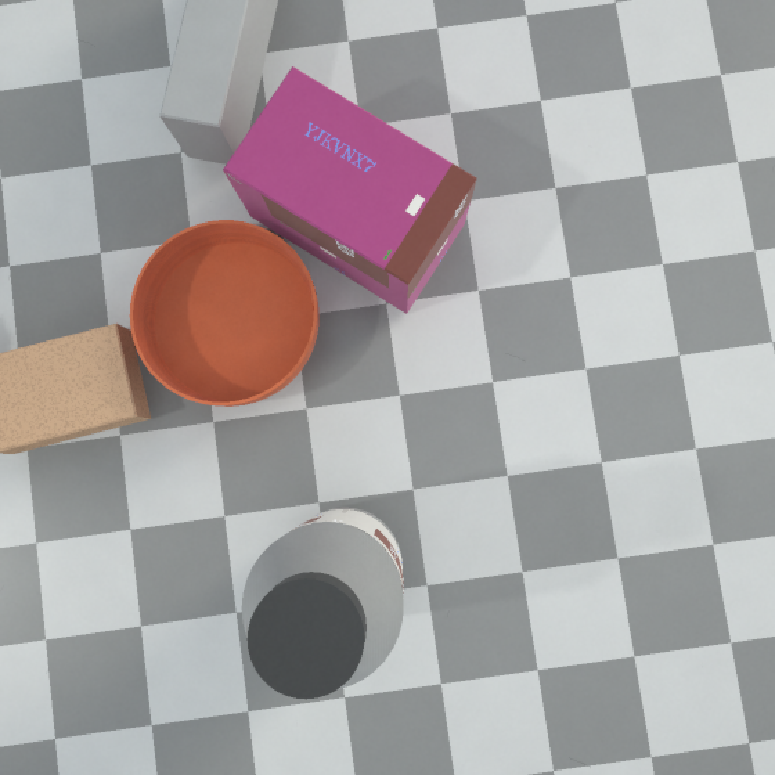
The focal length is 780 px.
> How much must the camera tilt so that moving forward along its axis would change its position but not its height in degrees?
84°.
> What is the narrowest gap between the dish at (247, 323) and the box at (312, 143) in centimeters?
0.6 centimeters.
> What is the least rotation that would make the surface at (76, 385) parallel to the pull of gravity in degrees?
90°.
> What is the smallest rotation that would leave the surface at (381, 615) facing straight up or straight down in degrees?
67°.
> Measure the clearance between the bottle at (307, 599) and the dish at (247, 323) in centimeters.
5.3 centimeters.
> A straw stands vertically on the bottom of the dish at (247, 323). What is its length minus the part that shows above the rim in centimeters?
2.2 centimeters.
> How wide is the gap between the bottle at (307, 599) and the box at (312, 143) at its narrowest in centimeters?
8.9 centimeters.
